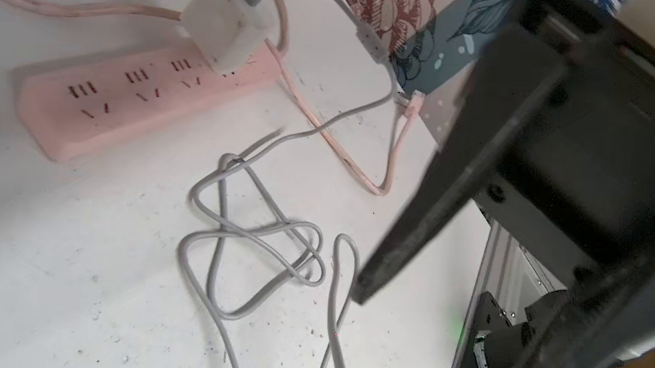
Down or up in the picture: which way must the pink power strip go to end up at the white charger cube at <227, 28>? up
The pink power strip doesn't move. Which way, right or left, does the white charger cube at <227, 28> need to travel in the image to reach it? left
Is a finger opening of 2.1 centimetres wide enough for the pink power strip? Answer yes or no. no
